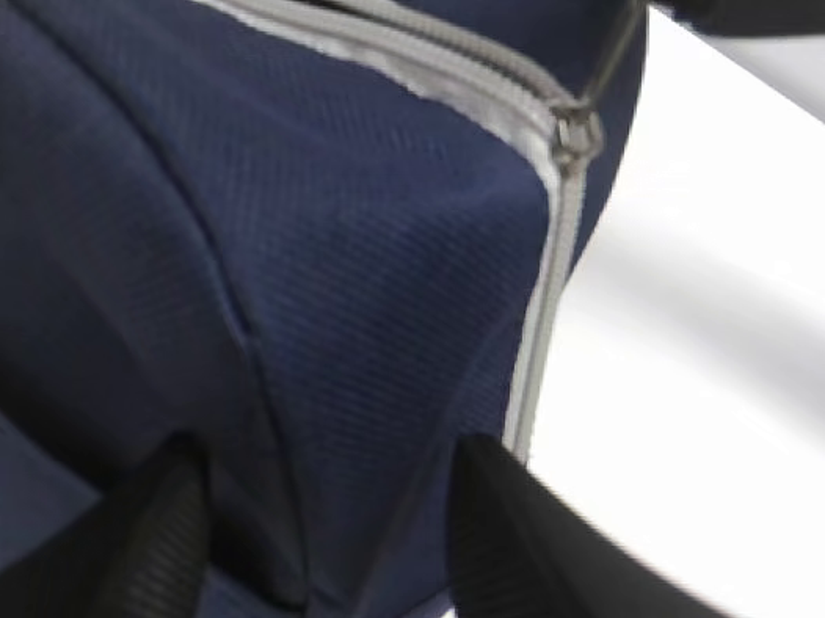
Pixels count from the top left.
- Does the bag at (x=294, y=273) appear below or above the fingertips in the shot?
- Above
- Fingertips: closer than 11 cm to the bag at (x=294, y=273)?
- Yes
